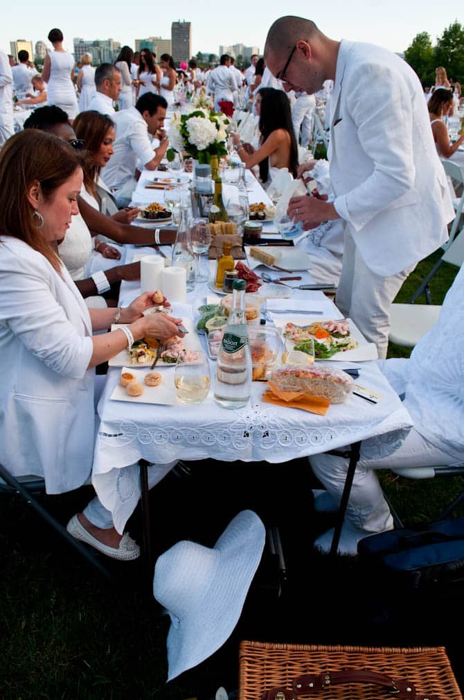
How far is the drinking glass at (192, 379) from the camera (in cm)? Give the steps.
Endpoints: (192, 350), (192, 403)
Real span ≈ 15.5 cm
Span in pixels = 403 - 350 = 53 px
Focal length ≈ 530 px
Distance from the camera = focal length * real span / span in pixels = 530 * 15.5 / 53 = 155.0 cm
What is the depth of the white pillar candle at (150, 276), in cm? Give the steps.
Endpoints: (153, 255), (152, 292)
Real span ≈ 15.0 cm
Span in pixels = sqrt((153 - 152)^2 + (292 - 255)^2) = 37 px
Distance from the camera = focal length * real span / span in pixels = 530 * 15.0 / 37 = 214.9 cm
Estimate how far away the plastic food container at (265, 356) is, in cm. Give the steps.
Endpoints: (260, 324), (264, 381)
Real span ≈ 18.0 cm
Span in pixels = sqrt((264 - 260)^2 + (381 - 324)^2) = 57 px
Distance from the camera = focal length * real span / span in pixels = 530 * 18.0 / 57 = 167.4 cm
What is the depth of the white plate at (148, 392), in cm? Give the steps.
Endpoints: (110, 397), (176, 398)
Real span ≈ 19.6 cm
Span in pixels = sqrt((176 - 110)^2 + (398 - 397)^2) = 66 px
Distance from the camera = focal length * real span / span in pixels = 530 * 19.6 / 66 = 157.4 cm
